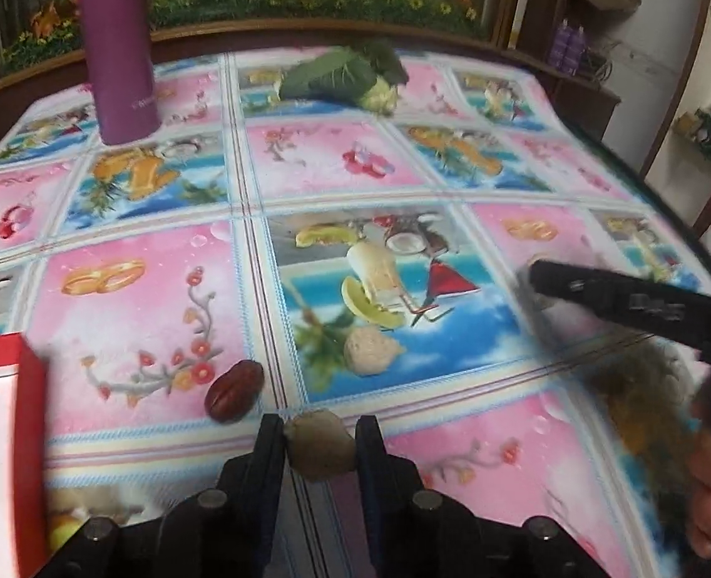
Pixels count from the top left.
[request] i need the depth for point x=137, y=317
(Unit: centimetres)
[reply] ~17.3 cm
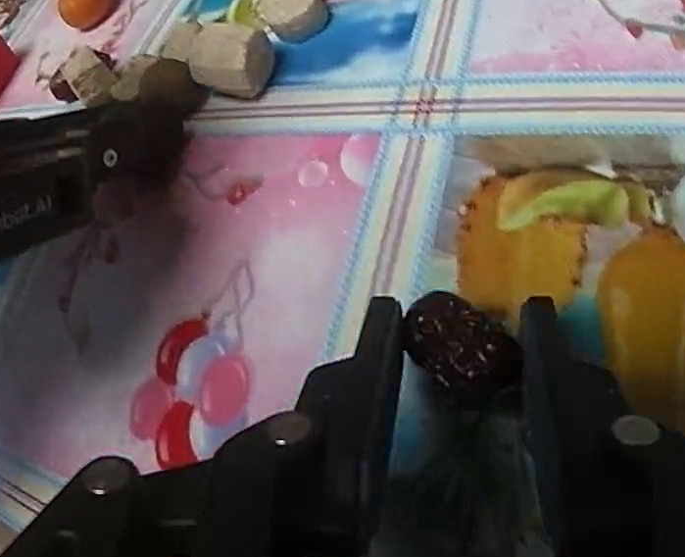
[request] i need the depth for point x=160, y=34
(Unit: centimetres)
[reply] ~26.0 cm
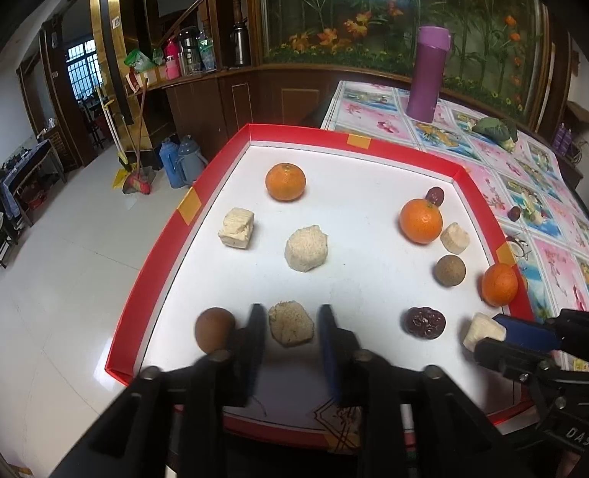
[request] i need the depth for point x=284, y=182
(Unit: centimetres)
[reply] ~17.8 cm
